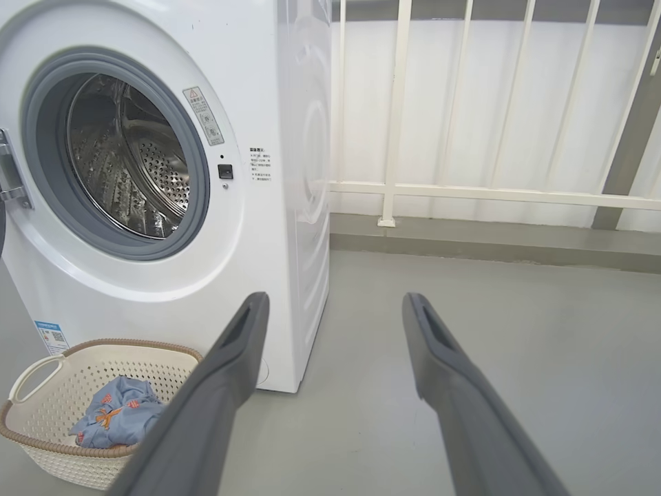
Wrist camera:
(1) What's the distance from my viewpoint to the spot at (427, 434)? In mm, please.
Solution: 621
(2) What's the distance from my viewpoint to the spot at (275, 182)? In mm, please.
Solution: 483
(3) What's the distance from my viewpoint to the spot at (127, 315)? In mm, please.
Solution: 641
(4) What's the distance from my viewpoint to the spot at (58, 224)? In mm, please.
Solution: 592
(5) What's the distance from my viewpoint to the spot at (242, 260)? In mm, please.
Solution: 547
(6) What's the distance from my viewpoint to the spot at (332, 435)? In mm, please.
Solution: 615
